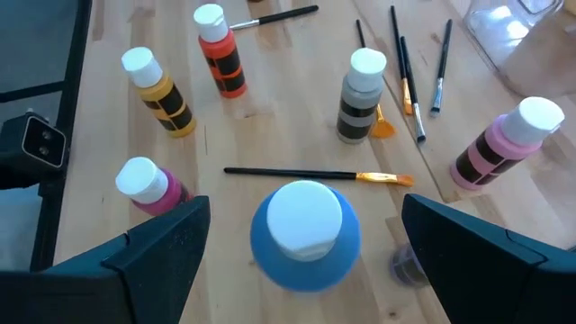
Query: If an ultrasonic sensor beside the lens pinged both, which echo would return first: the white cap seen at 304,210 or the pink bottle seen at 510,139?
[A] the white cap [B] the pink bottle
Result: A
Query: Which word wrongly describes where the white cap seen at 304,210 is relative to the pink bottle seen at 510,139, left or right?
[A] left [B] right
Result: B
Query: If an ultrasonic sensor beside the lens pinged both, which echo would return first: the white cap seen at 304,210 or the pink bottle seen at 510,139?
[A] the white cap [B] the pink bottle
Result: A
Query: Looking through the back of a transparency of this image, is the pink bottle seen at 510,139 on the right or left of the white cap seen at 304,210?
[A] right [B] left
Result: B
